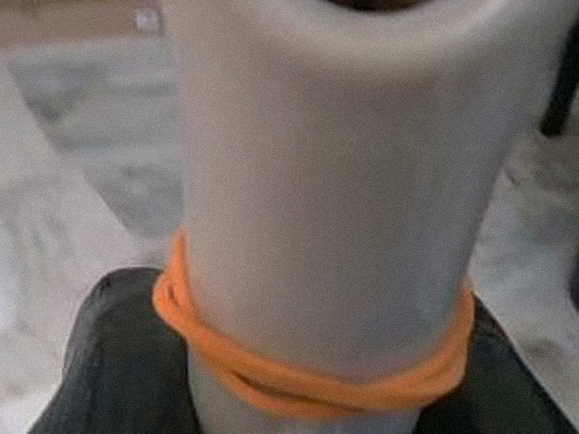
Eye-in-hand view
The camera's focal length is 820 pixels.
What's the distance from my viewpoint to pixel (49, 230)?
1.331 m

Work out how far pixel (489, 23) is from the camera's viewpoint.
0.075 m

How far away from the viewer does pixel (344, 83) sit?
0.074 m

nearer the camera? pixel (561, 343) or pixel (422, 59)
pixel (422, 59)

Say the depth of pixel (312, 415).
0.063 m

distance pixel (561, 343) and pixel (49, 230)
0.823 m

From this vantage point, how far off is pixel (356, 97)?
0.075 m

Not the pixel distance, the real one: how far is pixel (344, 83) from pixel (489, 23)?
0.014 m

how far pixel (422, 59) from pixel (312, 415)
0.033 m

